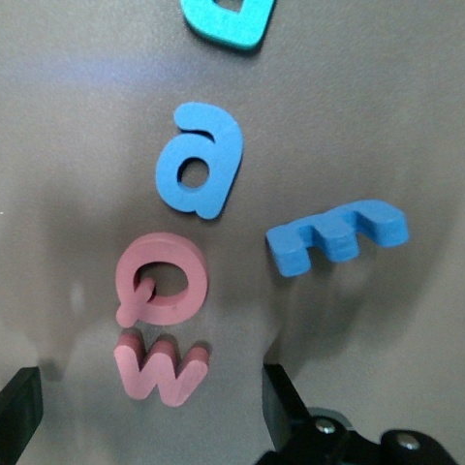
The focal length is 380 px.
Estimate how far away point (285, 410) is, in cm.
11.6
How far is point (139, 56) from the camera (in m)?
0.111
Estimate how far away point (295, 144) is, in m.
0.116
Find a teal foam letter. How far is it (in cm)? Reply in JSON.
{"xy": [227, 17], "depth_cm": 10.0}
